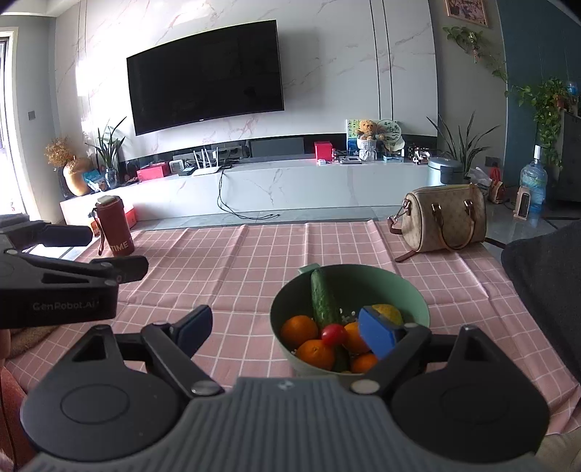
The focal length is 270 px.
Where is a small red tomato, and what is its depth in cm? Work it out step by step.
Pixel: (334, 335)
Opposite edges: (321, 330), (346, 338)
Span in pixels = √((346 − 321)² + (338 − 330)²) = 26 px
Real span ≈ 2.8 cm
Distance = focal length × real span ÷ span in pixels = 270 × 2.8 ÷ 26 = 29.1 cm
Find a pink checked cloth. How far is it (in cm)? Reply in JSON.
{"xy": [254, 261], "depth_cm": 57.0}
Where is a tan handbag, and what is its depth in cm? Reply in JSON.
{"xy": [445, 218], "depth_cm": 50.3}
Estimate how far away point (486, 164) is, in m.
1.819
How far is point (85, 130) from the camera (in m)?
1.851
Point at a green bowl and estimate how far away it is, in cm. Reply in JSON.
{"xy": [418, 301], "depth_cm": 31.5}
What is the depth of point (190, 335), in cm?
10.2
